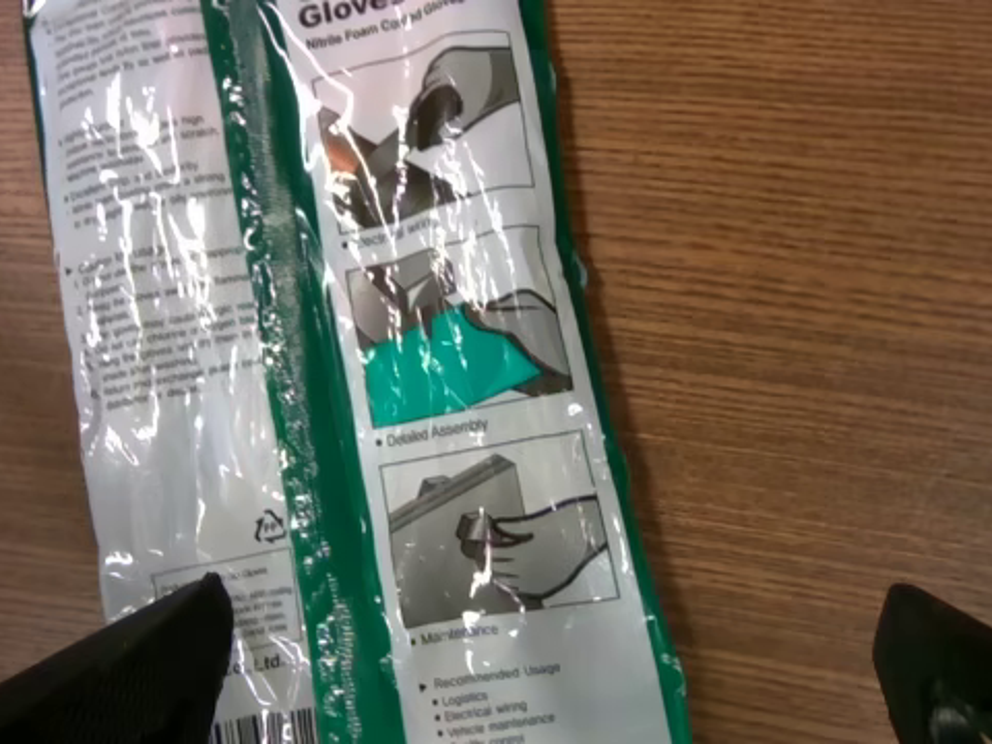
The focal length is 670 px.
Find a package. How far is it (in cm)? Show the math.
Pixel: (350, 453)
Opposite edges: (79, 409), (591, 339)
Apparent size = sqrt((591 - 79)^2 + (409 - 339)^2) = 517 px
True size ≈ 13.0 cm
Depth = focal length * true size / apparent size = 670 * 13.0 / 517 = 16.8 cm
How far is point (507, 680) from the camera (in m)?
0.152
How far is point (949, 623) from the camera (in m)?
0.079
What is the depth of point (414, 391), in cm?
15.6
